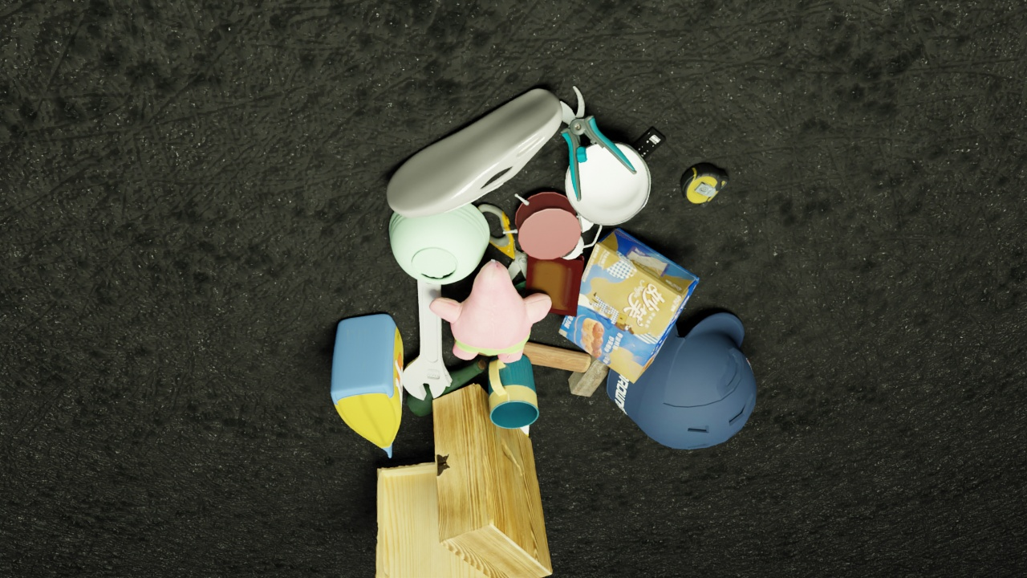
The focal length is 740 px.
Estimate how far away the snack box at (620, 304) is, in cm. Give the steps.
Opposite edges: (657, 251), (591, 356)
Real span ~ 19.7 cm
Span in the image = sqrt((657 - 591)**2 + (356 - 251)**2) = 124 px
Distance = focal length * real span / span in the image = 740 * 19.7 / 124 = 117.6 cm
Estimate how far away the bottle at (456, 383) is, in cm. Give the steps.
Opposite edges: (407, 407), (488, 362)
Real span ~ 16.6 cm
Span in the image = sqrt((488 - 407)**2 + (407 - 362)**2) = 93 px
Distance = focal length * real span / span in the image = 740 * 16.6 / 93 = 132.1 cm
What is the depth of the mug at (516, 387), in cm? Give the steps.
Opposite edges: (522, 356), (521, 428)
Real span ~ 12.3 cm
Span in the image = sqrt((522 - 521)**2 + (428 - 356)**2) = 72 px
Distance = focal length * real span / span in the image = 740 * 12.3 / 72 = 126.4 cm
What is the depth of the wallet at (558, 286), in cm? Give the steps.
Opposite edges: (559, 258), (559, 315)
Real span ~ 8.9 cm
Span in the image = 315 - 258 = 57 px
Distance = focal length * real span / span in the image = 740 * 8.9 / 57 = 115.5 cm
